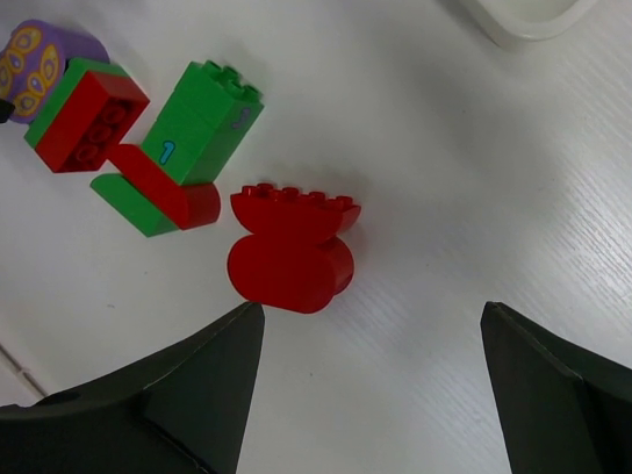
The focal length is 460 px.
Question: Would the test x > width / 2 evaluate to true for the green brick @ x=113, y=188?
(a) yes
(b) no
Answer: (b) no

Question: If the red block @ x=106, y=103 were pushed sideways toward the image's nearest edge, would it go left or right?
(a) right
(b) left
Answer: (b) left

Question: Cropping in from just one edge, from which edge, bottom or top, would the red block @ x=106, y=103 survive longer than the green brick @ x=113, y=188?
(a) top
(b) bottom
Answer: (b) bottom

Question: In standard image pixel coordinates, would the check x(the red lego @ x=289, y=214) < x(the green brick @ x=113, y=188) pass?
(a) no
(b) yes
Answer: (a) no

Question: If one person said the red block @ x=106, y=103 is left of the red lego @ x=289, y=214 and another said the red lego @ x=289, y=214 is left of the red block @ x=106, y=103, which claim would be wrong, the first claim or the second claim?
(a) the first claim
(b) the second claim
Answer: (b) the second claim

